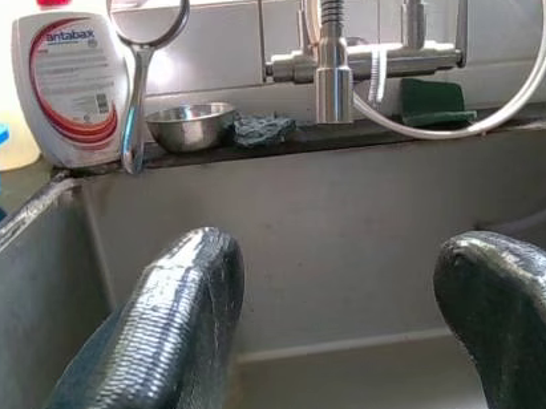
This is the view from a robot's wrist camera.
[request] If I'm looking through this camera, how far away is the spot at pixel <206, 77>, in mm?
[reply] It's roughly 522 mm from the lens.
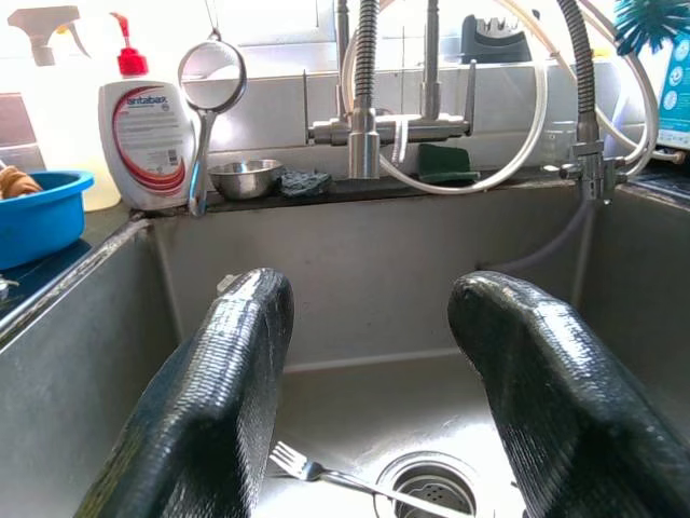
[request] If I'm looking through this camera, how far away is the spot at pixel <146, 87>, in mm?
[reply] It's roughly 431 mm from the lens.
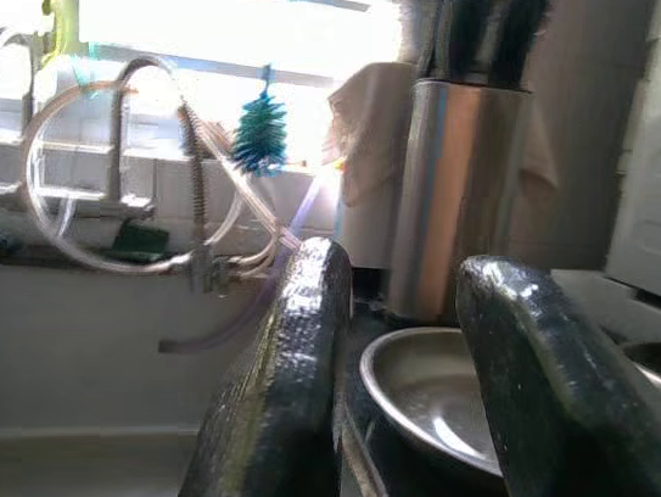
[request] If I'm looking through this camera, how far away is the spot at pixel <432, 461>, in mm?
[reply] It's roughly 260 mm from the lens.
